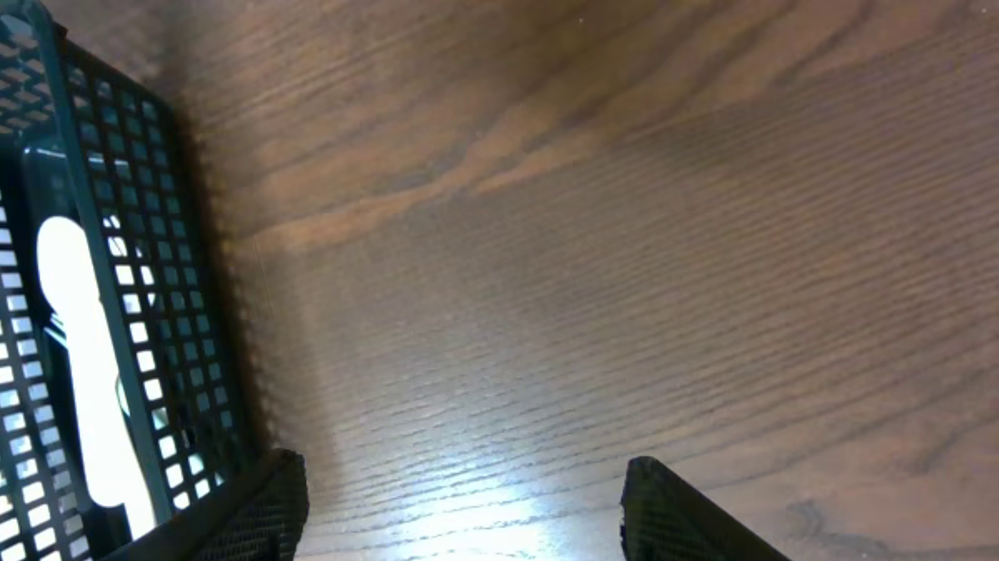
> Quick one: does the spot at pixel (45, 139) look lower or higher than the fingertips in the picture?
higher
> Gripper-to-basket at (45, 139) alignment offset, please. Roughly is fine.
left by 0.23 metres and up by 0.03 metres
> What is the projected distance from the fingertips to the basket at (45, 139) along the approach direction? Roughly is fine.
0.23 metres
